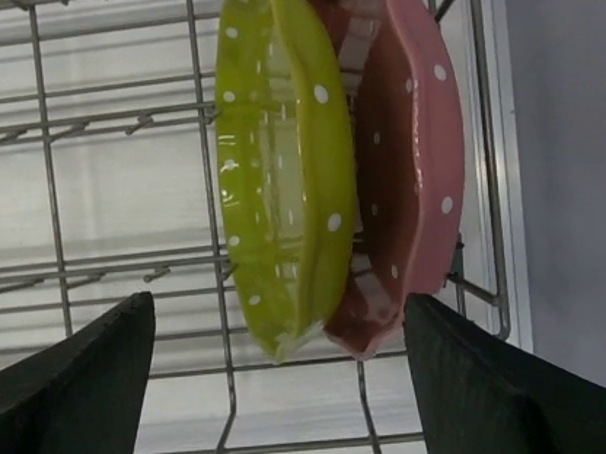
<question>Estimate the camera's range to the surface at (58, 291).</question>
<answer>41.0 cm.</answer>
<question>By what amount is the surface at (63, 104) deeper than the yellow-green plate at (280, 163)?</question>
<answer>10.5 cm.</answer>
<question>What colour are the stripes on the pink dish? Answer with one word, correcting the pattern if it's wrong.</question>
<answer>Dots</answer>
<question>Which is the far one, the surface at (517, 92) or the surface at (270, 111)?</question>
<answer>The surface at (517, 92).</answer>
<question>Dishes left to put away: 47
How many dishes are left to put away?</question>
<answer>There are 47 dishes left to put away.</answer>
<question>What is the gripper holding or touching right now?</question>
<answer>The gripper doesn't appear to be holding anything.</answer>
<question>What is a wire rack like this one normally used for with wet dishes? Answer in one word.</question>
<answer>Drying</answer>
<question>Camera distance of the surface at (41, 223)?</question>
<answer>41.1 cm.</answer>
